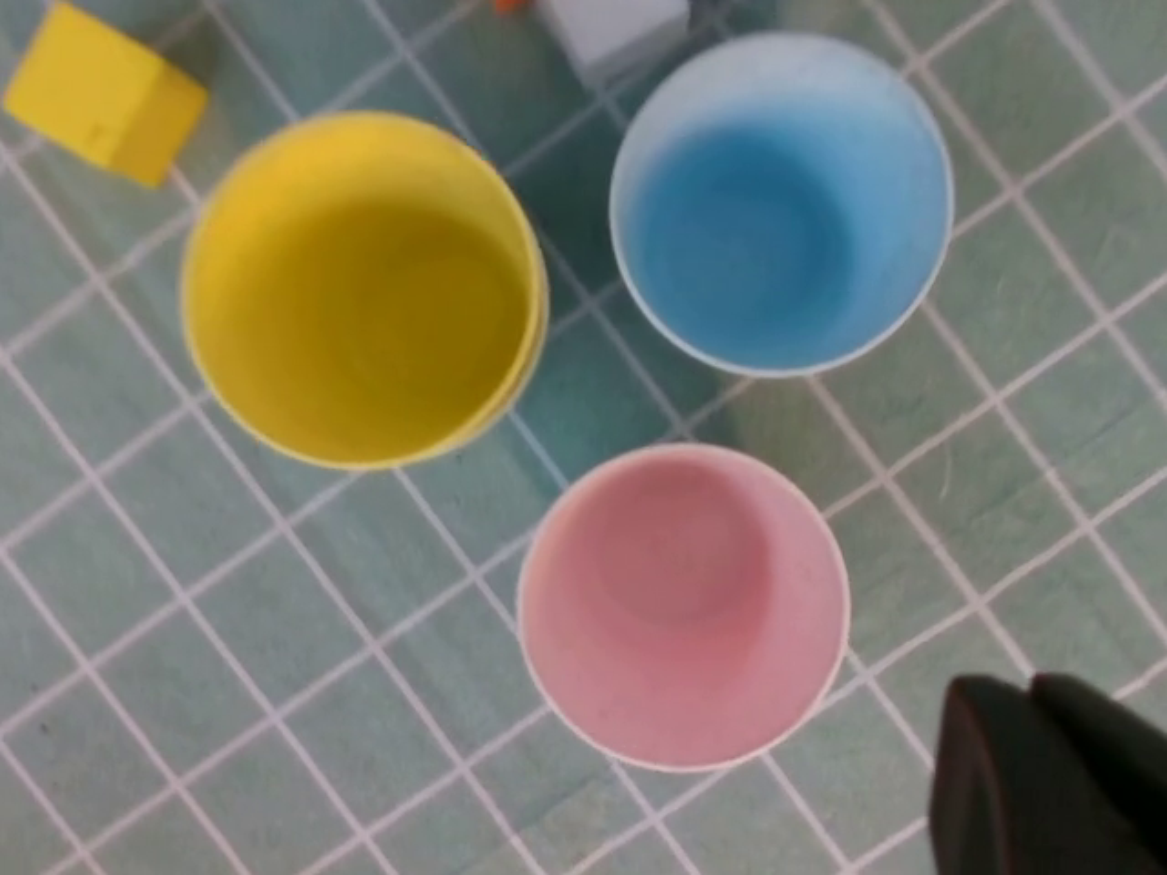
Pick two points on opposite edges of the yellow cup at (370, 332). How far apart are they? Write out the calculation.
Actual size ~ 7.6 cm
Opposite edges: (327, 117), (397, 466)
Apparent size = sqrt((397 - 327)**2 + (466 - 117)**2) = 356 px
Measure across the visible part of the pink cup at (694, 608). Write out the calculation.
Actual size ~ 7.9 cm
Opposite edges: (518, 608), (850, 608)
Apparent size = 850 - 518 = 332 px
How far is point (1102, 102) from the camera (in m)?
0.313
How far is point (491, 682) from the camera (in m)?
0.331
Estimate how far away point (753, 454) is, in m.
0.322
